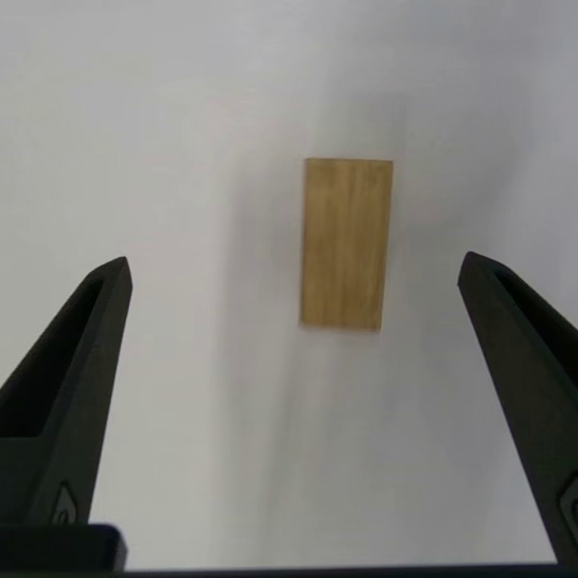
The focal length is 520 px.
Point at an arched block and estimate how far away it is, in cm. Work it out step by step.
Pixel: (348, 243)
Edges: (338, 329), (349, 159)
Span in pixels = √((349 - 338)² + (329 - 159)²) = 170 px
True span ≈ 5.8 cm
Depth = focal length · true span / span in pixels = 520 · 5.8 / 170 = 17.7 cm
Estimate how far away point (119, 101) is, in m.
0.205
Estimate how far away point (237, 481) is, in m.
0.243
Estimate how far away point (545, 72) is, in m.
0.182
